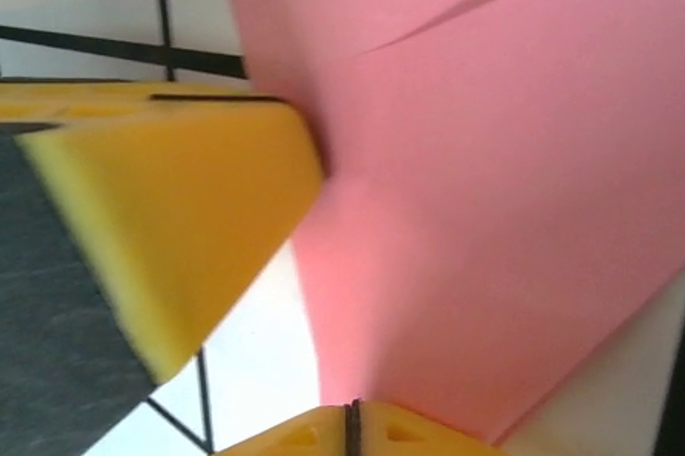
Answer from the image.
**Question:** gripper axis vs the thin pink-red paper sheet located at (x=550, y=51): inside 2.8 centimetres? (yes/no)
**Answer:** no

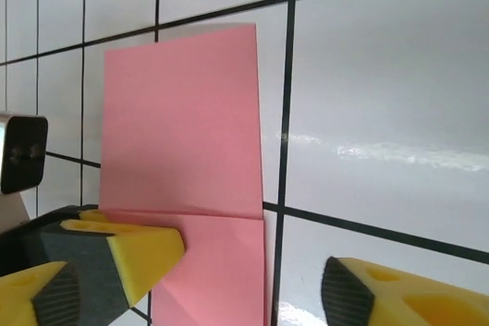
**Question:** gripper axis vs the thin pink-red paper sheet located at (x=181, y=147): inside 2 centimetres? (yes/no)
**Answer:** no

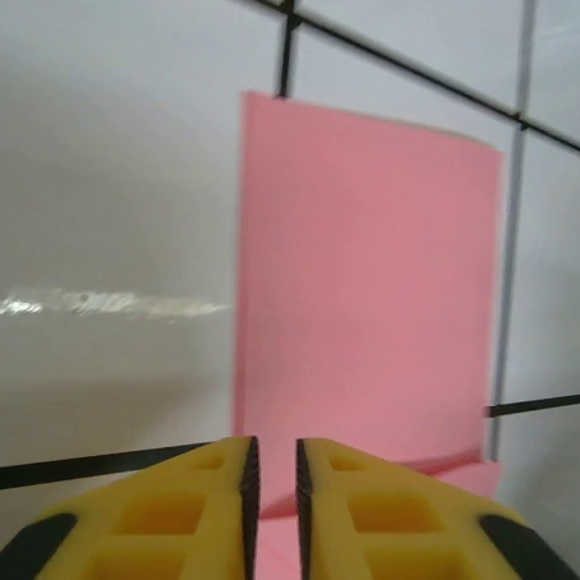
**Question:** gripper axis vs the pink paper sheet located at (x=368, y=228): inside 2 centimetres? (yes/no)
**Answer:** no

